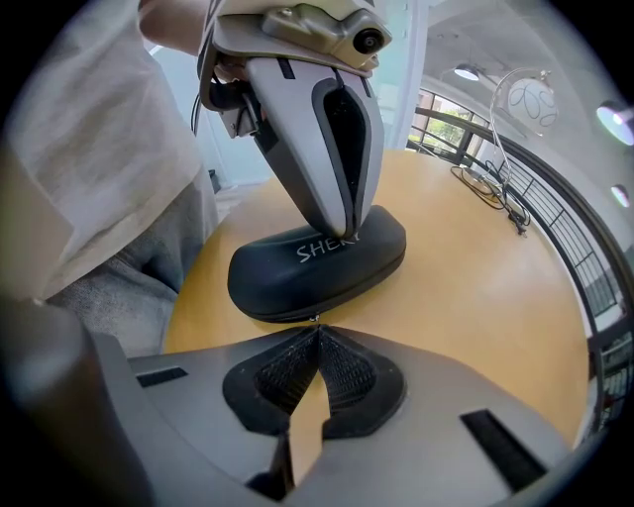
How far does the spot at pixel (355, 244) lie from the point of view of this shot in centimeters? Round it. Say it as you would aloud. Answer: ten centimetres
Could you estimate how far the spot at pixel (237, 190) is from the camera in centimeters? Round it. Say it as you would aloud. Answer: one hundred fifty-four centimetres
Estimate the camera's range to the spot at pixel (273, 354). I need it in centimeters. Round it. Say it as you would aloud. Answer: six centimetres
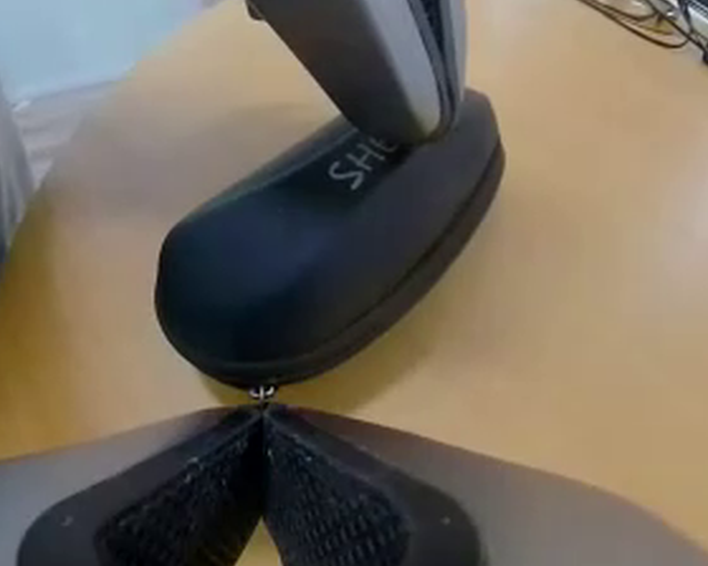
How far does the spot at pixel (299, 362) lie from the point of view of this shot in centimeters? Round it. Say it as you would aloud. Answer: twelve centimetres
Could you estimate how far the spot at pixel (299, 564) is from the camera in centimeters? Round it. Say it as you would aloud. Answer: nine centimetres
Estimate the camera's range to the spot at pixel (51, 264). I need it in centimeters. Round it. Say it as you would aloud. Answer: fifteen centimetres
